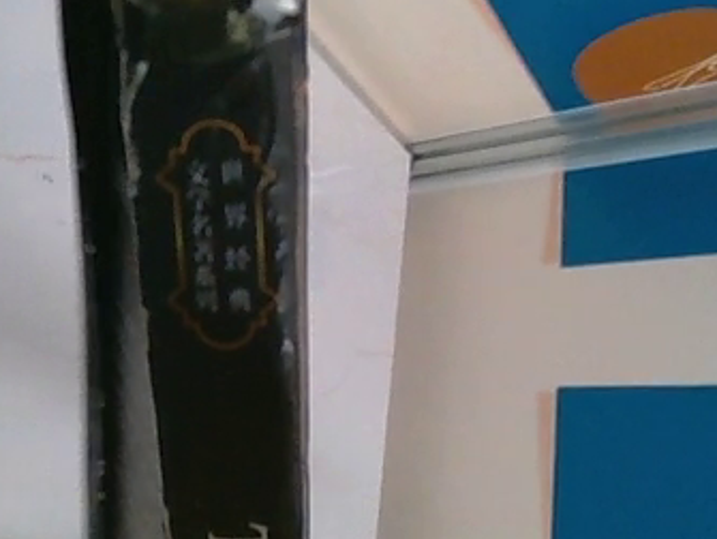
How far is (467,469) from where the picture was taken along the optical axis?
754mm

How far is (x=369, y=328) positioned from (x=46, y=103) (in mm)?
371

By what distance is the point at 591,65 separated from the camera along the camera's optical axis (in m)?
0.740

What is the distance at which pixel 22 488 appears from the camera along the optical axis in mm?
389

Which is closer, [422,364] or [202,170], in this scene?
[202,170]

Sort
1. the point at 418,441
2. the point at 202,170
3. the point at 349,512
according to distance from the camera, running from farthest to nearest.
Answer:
the point at 418,441 → the point at 349,512 → the point at 202,170

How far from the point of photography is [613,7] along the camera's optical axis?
0.671m

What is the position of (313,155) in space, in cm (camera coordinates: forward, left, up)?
(66.8, 3.7, 9.0)

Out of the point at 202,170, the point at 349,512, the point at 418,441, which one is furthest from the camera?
the point at 418,441

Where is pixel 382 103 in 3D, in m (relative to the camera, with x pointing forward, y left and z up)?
(0.808, -0.020, 0.156)

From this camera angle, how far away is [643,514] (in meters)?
0.683

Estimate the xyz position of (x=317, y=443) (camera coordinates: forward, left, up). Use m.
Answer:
(0.634, 0.032, -0.132)

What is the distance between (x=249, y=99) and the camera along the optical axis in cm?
4.8

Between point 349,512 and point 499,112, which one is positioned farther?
point 499,112

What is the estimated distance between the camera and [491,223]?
839 mm

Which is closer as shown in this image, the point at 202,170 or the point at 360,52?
the point at 202,170

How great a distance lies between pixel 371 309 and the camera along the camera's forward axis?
0.732 meters

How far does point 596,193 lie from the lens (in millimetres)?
804

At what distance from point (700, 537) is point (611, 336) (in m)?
0.174

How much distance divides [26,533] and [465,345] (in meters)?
0.490

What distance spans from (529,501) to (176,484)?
0.707 meters

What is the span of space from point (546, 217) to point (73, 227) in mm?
502

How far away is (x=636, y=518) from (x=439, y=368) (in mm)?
211
